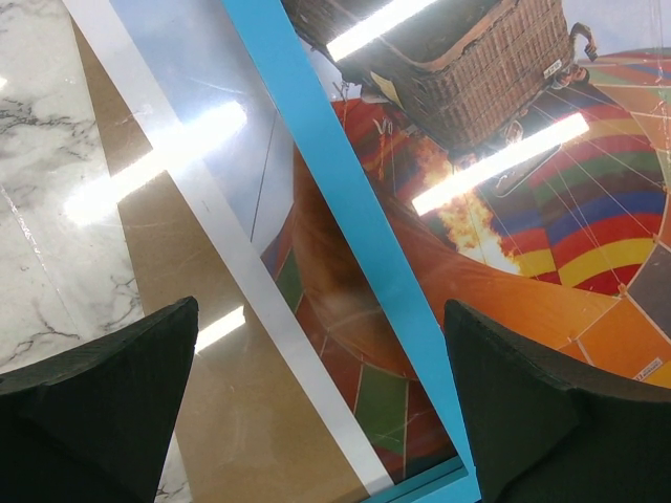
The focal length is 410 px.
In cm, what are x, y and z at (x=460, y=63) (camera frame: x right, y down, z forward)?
(5.5, -8.7, 18.3)

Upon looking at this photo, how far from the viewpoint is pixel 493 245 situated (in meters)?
0.209

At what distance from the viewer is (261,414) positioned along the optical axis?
0.223 m

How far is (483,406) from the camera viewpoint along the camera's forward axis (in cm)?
10.9

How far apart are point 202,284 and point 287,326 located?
0.155 ft

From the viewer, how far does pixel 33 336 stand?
0.202 meters

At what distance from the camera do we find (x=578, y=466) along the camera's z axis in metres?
0.067

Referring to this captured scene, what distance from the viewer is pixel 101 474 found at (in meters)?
0.088

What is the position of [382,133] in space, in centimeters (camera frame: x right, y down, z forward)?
(2.0, -5.7, 18.9)

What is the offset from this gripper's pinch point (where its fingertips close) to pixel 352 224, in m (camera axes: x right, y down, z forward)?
(0.013, -0.032, 0.028)

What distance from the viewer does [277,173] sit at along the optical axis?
190 mm

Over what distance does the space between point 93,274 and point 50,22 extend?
10.9 centimetres

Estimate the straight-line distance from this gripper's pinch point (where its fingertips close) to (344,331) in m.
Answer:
0.069

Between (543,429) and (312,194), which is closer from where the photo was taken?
(543,429)

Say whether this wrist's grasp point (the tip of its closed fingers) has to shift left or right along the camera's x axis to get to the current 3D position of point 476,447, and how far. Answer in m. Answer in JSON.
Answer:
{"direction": "right", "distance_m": 0.045}

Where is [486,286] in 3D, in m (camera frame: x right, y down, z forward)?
(0.077, 0.016, 0.215)

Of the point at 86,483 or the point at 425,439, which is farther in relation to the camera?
the point at 425,439

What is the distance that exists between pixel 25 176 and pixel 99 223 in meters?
0.036

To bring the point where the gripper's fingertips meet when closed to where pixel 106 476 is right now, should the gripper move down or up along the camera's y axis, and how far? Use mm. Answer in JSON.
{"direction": "down", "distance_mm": 30}

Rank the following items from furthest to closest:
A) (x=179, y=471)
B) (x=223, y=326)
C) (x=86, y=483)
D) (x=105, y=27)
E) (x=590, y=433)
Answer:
(x=179, y=471), (x=223, y=326), (x=105, y=27), (x=86, y=483), (x=590, y=433)

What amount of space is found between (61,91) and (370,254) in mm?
150

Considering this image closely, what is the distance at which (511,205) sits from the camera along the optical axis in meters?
0.204

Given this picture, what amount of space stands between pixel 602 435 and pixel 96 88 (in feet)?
0.683

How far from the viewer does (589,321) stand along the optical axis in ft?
0.739

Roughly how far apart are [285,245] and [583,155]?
0.501 ft

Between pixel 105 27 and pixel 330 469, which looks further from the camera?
pixel 330 469

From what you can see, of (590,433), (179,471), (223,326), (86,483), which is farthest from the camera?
(179,471)
